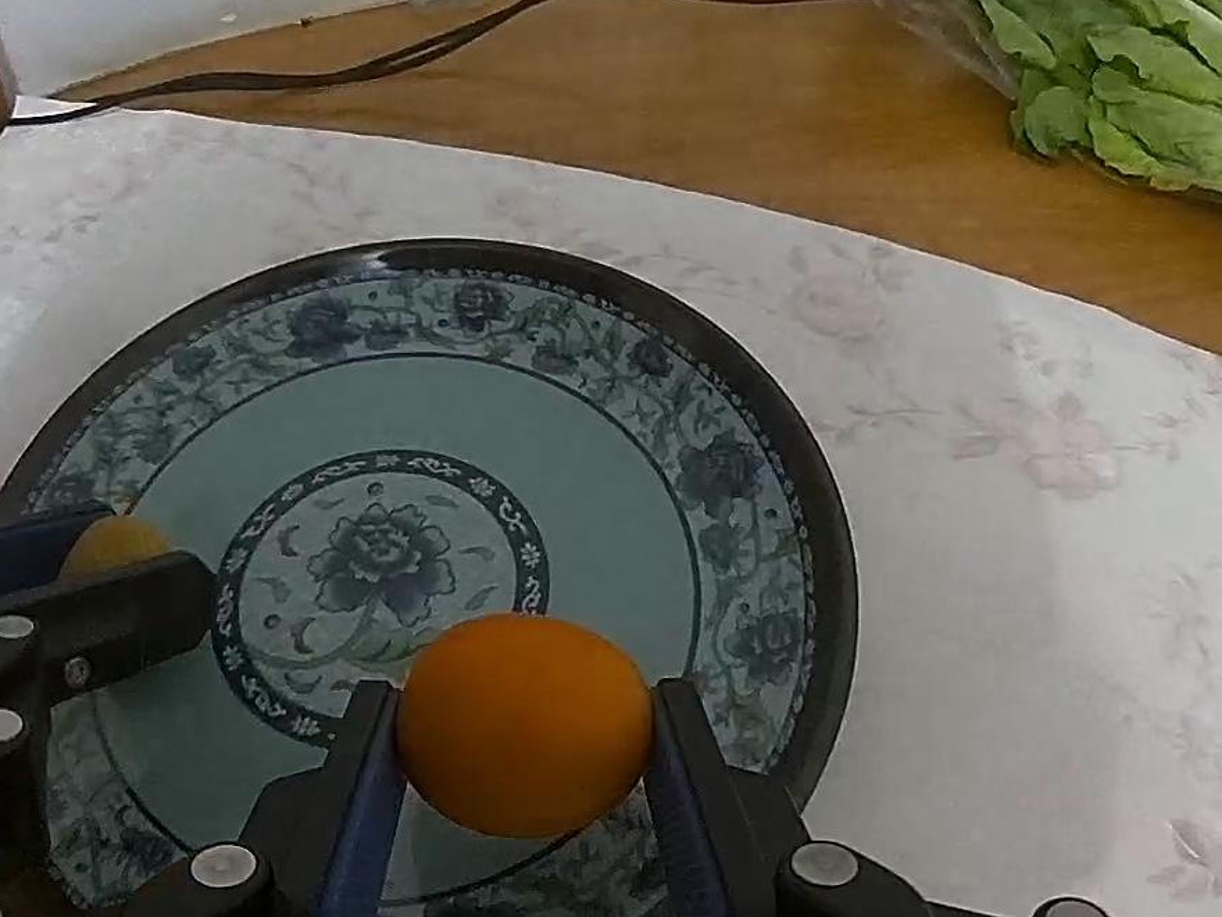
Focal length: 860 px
Set the gripper width for the rounder orange at pixel x=524, y=720: how wide is it (centimetres)? 3
Which one is less deep in the scene, the blue patterned plate or the rounder orange at pixel x=524, y=720? rounder orange
